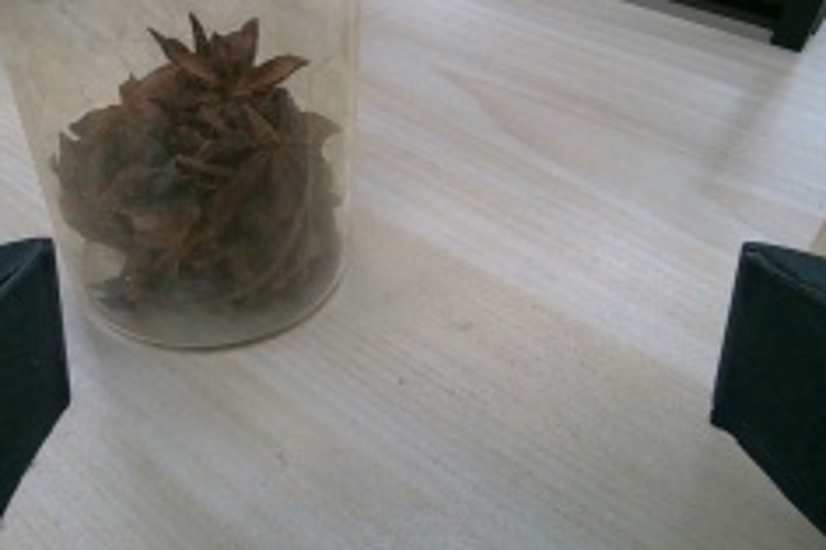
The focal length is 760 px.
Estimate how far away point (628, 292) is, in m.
0.172
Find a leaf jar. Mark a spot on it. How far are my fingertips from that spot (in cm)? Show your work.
Where the fingertips would meet: pixel (377, 279), depth ≈ 11.2 cm
Leaf jar: pixel (176, 33), depth ≈ 11.6 cm
Forward = object depth - fingertip depth = 11.6 - 11.2 = 0.4 cm
Right of the fingertips ≈ -3.0 cm
Down from the fingertips ≈ -3.7 cm
Straight-line distance = √(forward² + right² + down²) = √(0.4² + (-3.0)² + (-3.7)²) = 4.8 cm
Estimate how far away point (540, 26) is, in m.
0.266
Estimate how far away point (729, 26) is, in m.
0.267
